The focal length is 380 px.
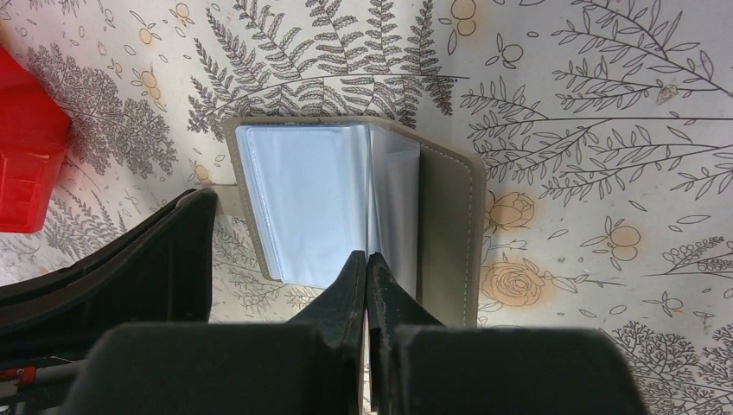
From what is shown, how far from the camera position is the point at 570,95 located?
0.441 feet

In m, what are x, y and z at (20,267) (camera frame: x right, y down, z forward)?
(-0.420, 0.067, 0.444)

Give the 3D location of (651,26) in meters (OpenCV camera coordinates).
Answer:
(0.089, -0.059, 0.117)

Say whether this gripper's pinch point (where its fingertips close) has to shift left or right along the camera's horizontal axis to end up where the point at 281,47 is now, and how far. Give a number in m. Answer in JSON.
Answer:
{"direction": "left", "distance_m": 0.040}

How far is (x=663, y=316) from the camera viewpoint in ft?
0.516

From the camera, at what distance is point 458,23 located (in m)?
0.138

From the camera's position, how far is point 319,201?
0.603ft

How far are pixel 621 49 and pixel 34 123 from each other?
328mm

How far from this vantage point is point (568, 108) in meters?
0.137

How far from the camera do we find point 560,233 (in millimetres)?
159

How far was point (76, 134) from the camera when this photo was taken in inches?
10.63

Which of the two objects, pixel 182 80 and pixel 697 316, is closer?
pixel 697 316

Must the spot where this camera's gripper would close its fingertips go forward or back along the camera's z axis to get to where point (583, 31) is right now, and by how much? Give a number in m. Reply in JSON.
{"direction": "back", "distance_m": 0.025}

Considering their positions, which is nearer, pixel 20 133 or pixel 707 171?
pixel 707 171

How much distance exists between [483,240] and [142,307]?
0.182 metres

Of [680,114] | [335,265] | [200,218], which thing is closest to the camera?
[680,114]

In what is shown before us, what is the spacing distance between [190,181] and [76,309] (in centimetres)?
9.7

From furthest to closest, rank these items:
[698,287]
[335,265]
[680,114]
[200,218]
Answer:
[200,218]
[335,265]
[698,287]
[680,114]

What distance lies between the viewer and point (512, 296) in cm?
18.3

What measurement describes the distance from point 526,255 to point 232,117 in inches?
6.55

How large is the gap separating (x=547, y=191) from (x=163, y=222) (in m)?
0.198

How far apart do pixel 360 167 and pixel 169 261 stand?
0.415 feet

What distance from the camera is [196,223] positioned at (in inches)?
8.84

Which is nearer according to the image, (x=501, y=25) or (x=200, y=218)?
(x=501, y=25)

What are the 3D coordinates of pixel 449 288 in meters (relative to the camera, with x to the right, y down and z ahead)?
(0.040, 0.039, 0.191)

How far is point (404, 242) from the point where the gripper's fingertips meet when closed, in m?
0.034

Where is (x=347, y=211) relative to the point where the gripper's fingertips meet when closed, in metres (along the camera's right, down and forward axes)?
(-0.010, -0.018, 0.032)
